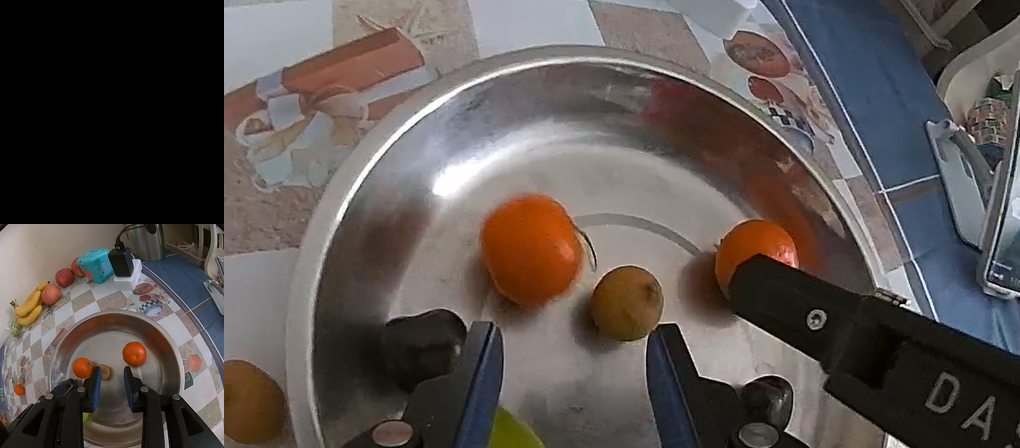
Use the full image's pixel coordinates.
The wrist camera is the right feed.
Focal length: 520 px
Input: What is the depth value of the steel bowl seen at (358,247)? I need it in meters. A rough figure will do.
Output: 0.15 meters.
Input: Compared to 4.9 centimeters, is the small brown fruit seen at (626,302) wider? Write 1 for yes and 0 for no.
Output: 0
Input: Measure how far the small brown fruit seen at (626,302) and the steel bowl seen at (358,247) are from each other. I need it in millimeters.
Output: 90 millimeters.
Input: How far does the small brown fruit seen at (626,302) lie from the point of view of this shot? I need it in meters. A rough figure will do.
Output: 0.17 meters.
